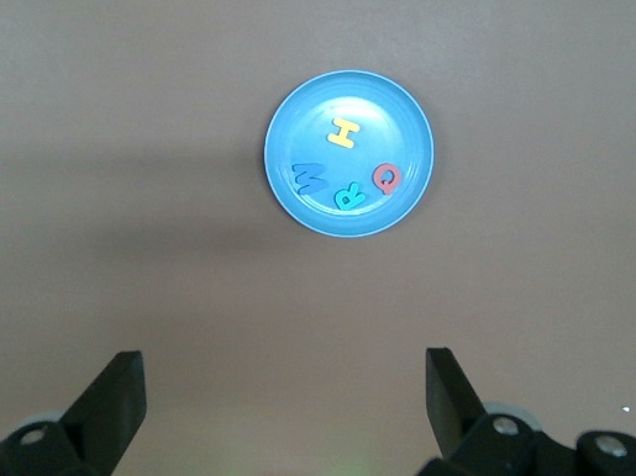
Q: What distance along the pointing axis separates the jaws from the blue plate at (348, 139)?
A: Something like 42 centimeters.
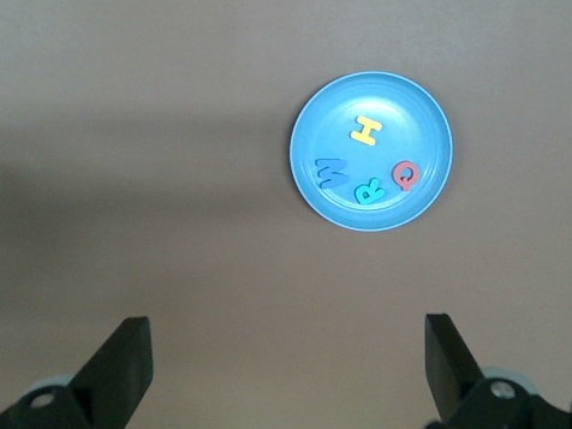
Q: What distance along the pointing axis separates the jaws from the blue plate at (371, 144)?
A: Something like 42 centimeters.
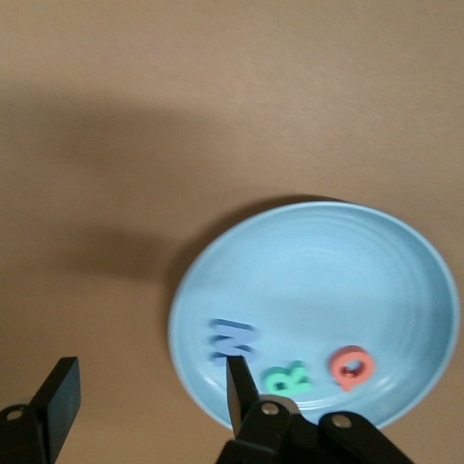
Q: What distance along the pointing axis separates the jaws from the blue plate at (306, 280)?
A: Something like 11 centimeters.
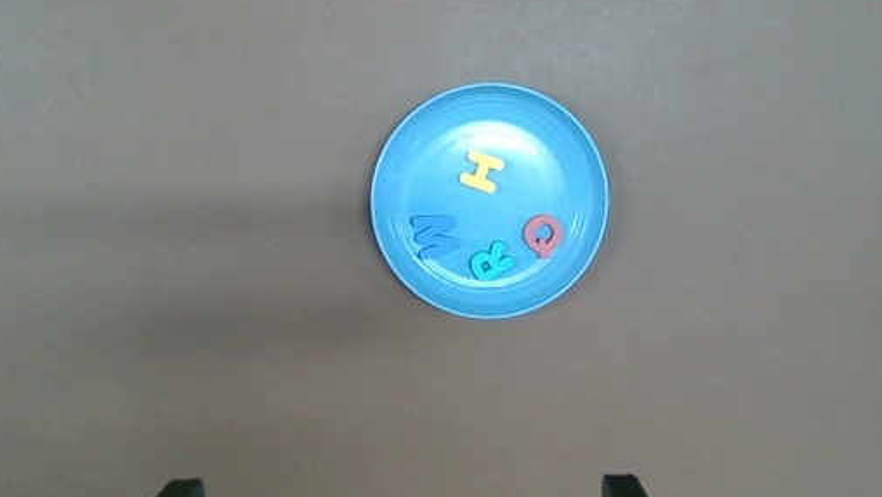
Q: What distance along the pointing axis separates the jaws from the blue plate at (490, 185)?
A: Something like 42 centimeters.
